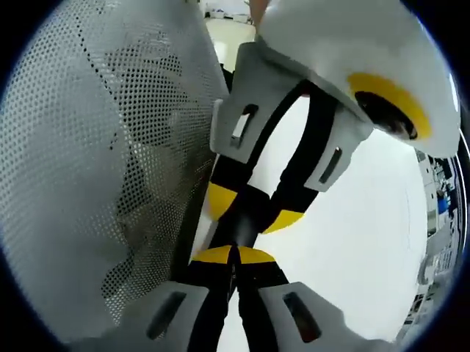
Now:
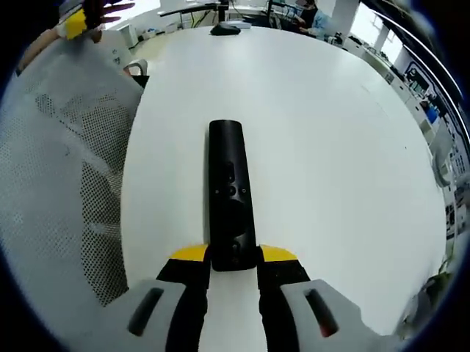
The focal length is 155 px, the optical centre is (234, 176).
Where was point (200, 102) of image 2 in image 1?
hidden
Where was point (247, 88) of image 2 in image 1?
hidden
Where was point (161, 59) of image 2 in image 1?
hidden
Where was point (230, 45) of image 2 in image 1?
hidden
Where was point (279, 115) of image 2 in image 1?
[350, 207]
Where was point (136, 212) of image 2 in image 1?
hidden
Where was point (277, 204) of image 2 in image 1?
[321, 287]
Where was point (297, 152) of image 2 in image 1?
[349, 247]
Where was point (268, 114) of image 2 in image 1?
[344, 203]
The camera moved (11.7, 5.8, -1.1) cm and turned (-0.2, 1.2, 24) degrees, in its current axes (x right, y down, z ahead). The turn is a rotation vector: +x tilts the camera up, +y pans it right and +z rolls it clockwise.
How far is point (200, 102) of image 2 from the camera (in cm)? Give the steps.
Match in image 1: hidden, so can't triangulate
Depth by eye ≈ 20.9 cm
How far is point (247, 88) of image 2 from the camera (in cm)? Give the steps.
Match in image 1: hidden, so can't triangulate
Depth by eye ≈ 22.6 cm
